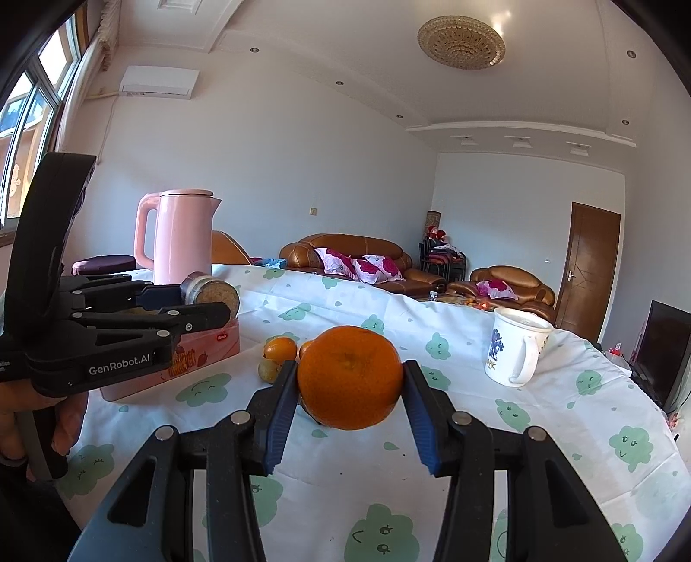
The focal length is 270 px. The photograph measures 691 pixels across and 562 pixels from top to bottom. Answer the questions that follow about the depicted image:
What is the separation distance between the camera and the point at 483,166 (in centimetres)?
378.3

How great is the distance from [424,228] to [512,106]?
108.46 inches

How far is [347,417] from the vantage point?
97 mm

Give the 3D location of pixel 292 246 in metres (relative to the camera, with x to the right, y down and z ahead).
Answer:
(-0.614, -0.565, 2.828)

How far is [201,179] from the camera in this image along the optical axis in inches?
83.17

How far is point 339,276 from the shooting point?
2.513m

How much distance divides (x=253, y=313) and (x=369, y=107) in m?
3.911

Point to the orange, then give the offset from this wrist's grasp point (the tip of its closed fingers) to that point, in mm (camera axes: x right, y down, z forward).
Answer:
[349, 376], offset (-1, -7, -31)

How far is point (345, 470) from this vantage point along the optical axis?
0.562 ft

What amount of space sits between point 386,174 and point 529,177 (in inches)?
94.49

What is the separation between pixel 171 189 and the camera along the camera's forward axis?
1.936 meters

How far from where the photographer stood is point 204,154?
2043 millimetres

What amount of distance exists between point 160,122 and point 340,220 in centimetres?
252.4

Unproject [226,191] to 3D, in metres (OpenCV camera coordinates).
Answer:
(-1.236, -1.070, 2.322)

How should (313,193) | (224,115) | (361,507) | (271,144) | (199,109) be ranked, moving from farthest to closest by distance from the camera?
1. (313,193)
2. (271,144)
3. (224,115)
4. (199,109)
5. (361,507)

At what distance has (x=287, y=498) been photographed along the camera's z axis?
0.138 metres

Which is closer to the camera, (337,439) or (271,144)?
(337,439)

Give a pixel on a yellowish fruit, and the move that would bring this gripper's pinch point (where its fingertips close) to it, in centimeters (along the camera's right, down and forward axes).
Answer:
[269,370], offset (-8.5, 4.0, 13.7)
